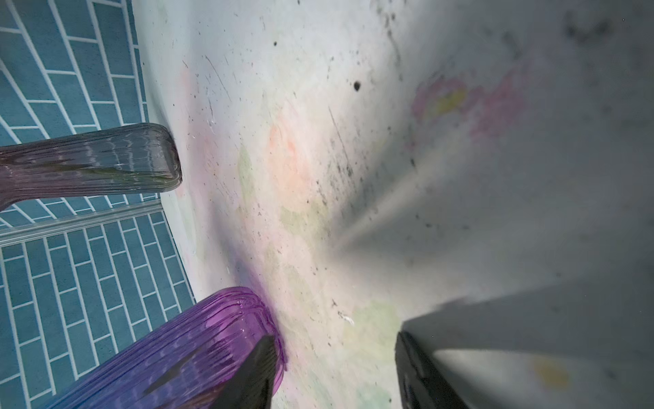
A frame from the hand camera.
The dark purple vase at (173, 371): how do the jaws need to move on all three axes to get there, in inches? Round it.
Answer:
5 to the left, then 4 down, then 2 forward
